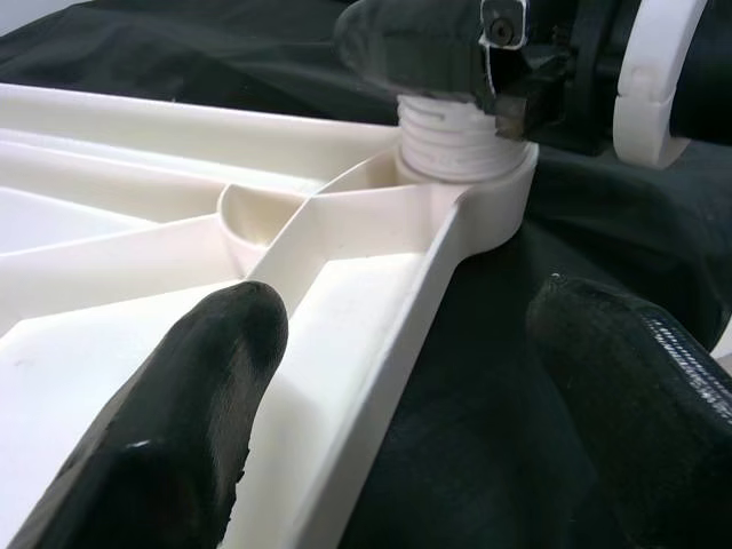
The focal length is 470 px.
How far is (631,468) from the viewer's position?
67 mm

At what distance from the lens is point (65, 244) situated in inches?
6.41

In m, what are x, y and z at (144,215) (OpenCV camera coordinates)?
(-0.100, -0.026, 0.204)

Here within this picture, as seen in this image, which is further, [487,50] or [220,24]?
[220,24]

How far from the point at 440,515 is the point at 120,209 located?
0.184 metres

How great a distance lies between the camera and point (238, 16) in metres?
0.375

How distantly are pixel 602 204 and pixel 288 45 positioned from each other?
24.8 centimetres

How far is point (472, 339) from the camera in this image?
15.3cm

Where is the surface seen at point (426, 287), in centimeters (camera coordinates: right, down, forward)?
(1.6, 0.4, 13.5)

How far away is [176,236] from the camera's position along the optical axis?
15.9 cm

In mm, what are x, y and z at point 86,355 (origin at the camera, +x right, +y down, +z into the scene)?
(-95, 27, 155)

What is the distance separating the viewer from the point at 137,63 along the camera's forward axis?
32.0 cm

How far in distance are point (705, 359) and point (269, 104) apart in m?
0.258

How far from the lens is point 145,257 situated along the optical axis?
6.44 inches

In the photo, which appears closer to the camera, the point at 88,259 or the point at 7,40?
the point at 88,259

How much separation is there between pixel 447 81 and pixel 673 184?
12.8 centimetres

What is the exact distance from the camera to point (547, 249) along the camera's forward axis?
0.178 metres

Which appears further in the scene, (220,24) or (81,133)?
(220,24)

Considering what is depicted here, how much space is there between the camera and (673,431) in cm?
6.0

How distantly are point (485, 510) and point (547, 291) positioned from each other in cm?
5.9

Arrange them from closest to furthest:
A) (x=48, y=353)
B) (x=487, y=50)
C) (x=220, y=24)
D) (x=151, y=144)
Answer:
(x=487, y=50), (x=48, y=353), (x=151, y=144), (x=220, y=24)

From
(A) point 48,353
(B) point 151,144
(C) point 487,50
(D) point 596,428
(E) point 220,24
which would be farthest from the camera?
(E) point 220,24

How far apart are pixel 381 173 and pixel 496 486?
11.6 cm
